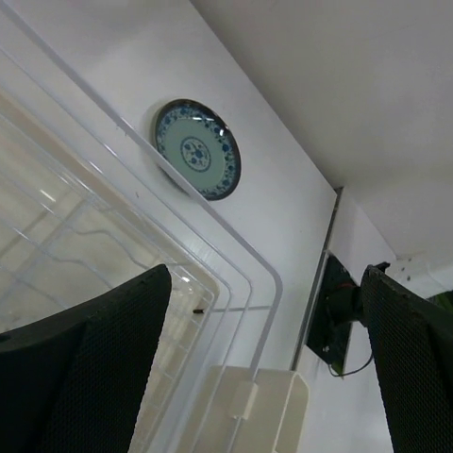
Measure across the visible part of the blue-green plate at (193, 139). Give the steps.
Real span ≈ 14.8 cm
Edge pixels: (162, 108), (237, 183)
Span in the image = √((237 - 162)² + (183 - 108)²) = 106 px
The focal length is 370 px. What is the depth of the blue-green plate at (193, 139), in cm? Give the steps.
Distance = focal length × real span / span in the image = 370 × 14.8 / 106 = 51.7 cm
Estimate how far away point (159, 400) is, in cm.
37.6
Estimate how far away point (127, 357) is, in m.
0.11
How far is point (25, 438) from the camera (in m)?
0.07
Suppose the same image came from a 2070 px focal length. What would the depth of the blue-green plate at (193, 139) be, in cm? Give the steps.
Distance = focal length × real span / span in the image = 2070 × 14.8 / 106 = 289.0 cm
